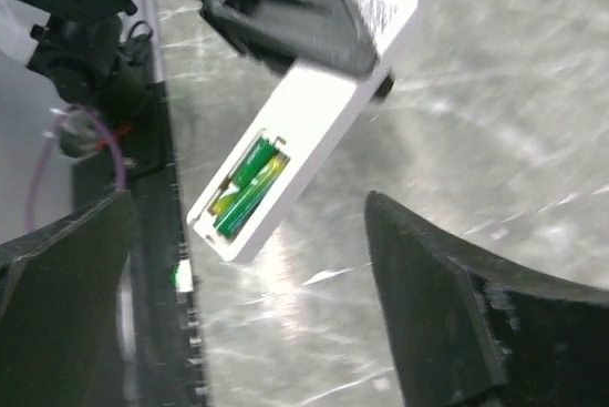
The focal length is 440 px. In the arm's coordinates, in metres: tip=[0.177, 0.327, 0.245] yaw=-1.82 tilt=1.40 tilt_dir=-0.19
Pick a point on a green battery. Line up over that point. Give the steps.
Green battery: pixel (236, 215)
Where the gripper would land: (350, 311)
Offset right in the image ≈ -0.022 m
Offset up in the image ≈ 0.015 m
Image right, in the arm's axes = (cos(yaw), sin(yaw)) = (cos(-1.82), sin(-1.82)) = (-0.247, -0.969)
Image up, in the arm's axes = (-sin(yaw), cos(yaw)) = (0.969, -0.247)
Move = offset right × image right + offset up × image up = -0.022 × (-0.247, -0.969) + 0.015 × (0.969, -0.247) = (0.020, 0.018) m
Goal = tip + move = (0.177, 0.327) + (0.020, 0.018) = (0.197, 0.345) m
Length of the move = √(0.020² + 0.018²) = 0.027 m
Already lined up (within 0.02 m)? 0.027 ≥ 0.02, so no
